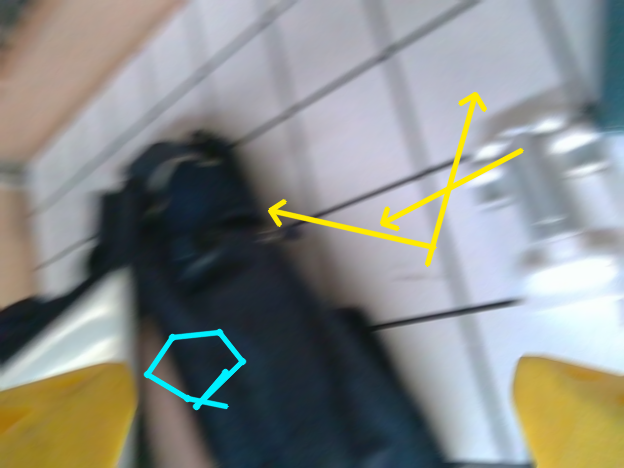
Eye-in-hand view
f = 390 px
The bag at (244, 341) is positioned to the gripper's left.
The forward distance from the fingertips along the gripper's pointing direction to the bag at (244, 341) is 12 cm.
